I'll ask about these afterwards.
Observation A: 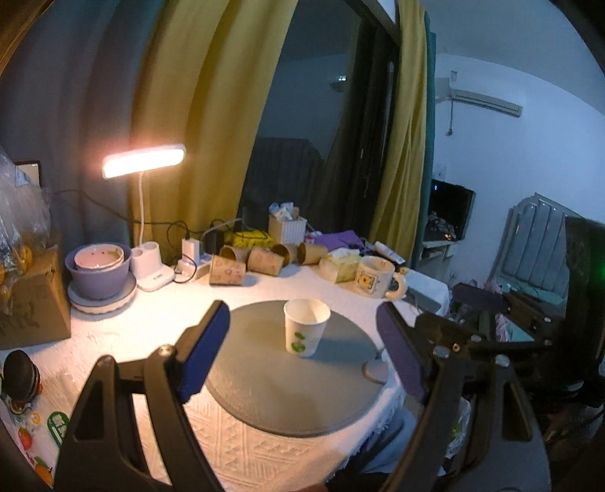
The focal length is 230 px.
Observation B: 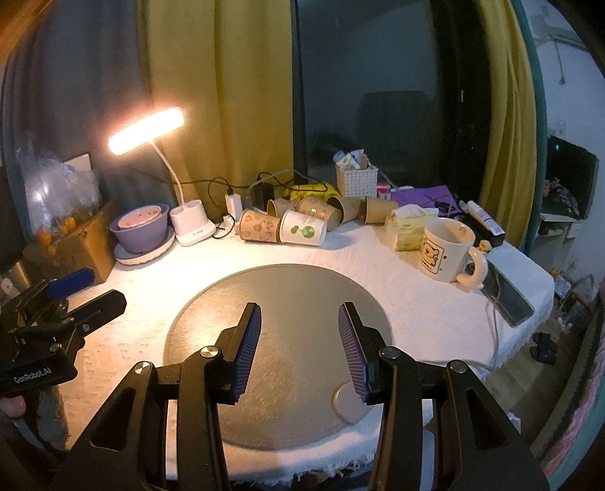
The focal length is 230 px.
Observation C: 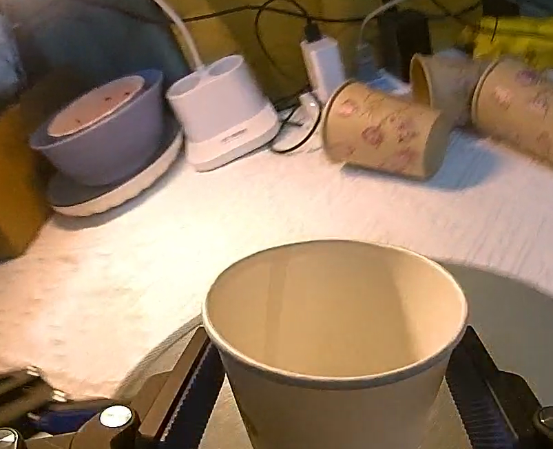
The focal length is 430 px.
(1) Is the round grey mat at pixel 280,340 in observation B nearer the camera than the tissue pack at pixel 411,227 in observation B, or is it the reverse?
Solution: round grey mat
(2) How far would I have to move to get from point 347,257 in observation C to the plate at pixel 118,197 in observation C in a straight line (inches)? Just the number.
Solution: 12.9
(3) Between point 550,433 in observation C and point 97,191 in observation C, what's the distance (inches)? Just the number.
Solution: 17.2
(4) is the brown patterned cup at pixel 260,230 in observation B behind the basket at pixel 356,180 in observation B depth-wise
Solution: Nope.
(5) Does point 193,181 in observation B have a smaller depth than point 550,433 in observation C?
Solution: Nope.
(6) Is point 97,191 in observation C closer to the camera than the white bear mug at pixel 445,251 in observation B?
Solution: Nope.
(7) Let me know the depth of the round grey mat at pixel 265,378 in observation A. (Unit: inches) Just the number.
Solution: 11.5
